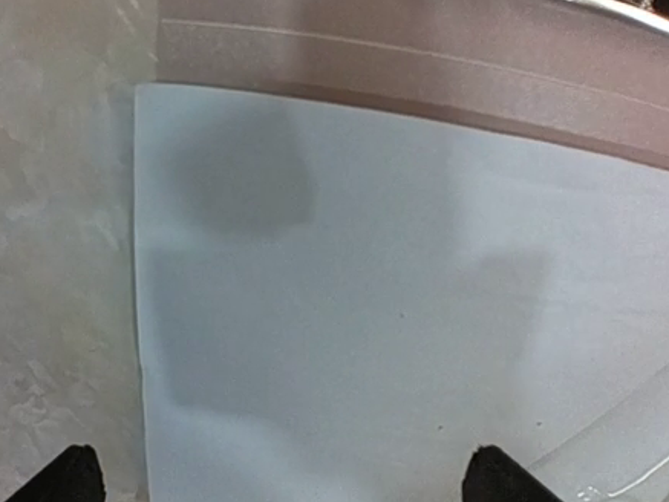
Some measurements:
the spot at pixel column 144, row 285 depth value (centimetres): 17
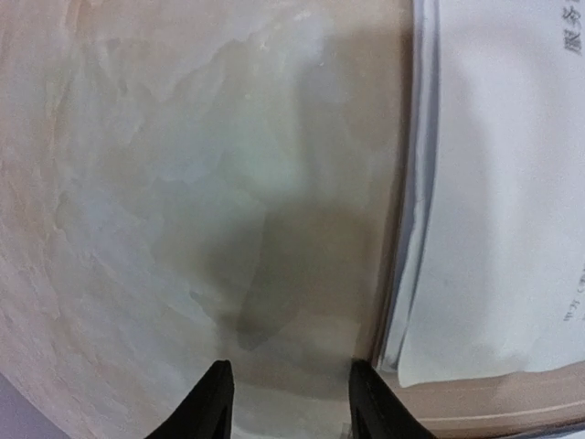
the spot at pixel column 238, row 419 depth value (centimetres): 12
